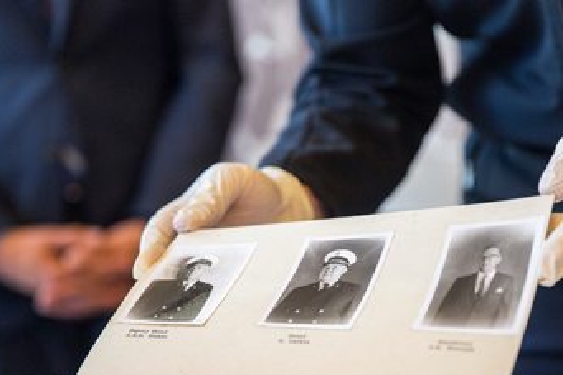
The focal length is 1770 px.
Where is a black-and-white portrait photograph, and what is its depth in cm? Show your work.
Pixel: (189, 284)
Opposite edges: (127, 321), (253, 245)
Apparent size = sqrt((253 - 127)^2 + (321 - 245)^2) = 147 px
Physical size ≈ 9.4 cm
Depth = focal length * physical size / apparent size = 1770 * 9.4 / 147 = 113.2 cm
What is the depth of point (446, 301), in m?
1.015
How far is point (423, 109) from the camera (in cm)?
155.8
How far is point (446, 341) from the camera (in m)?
0.991
